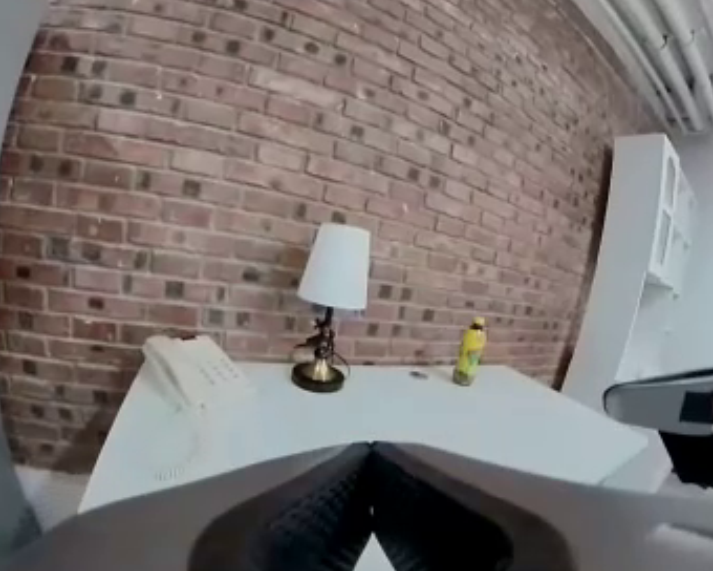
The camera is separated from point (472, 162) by 946 mm.
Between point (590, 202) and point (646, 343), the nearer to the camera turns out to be point (590, 202).
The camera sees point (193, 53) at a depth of 578 mm.
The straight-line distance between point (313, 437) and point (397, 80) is 895 mm.
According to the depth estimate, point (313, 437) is 515 mm from the camera.
